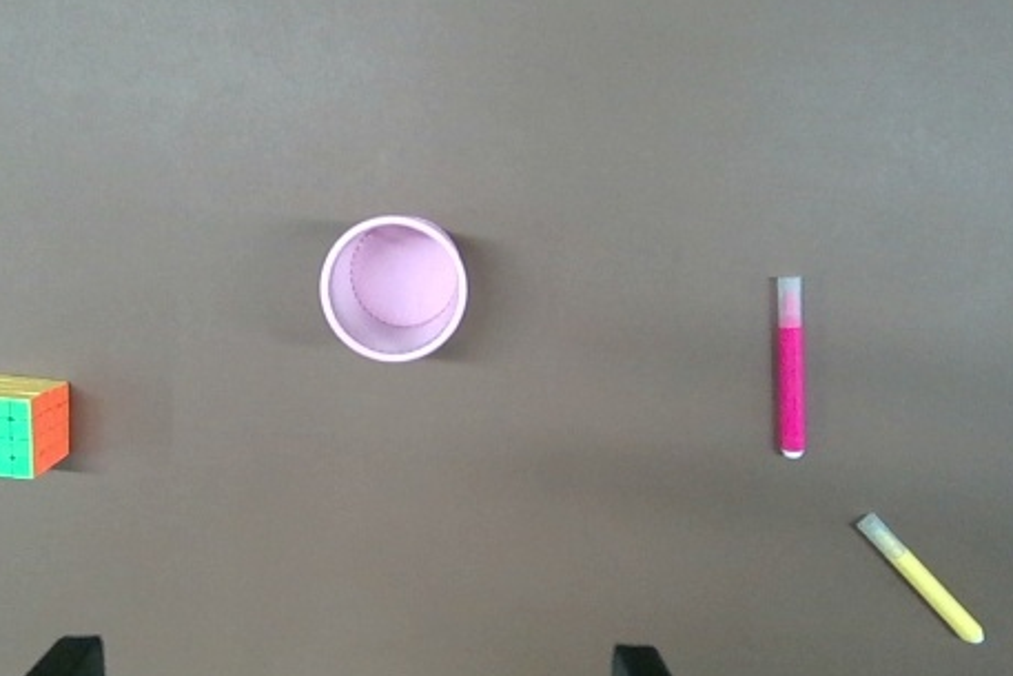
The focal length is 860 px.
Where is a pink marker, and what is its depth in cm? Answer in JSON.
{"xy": [788, 287], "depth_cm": 60.2}
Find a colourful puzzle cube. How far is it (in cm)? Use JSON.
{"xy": [9, 417], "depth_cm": 60.8}
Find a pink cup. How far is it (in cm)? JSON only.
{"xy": [393, 273], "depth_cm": 61.6}
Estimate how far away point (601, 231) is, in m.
0.61
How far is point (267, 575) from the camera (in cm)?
68.1
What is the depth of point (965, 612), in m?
0.64
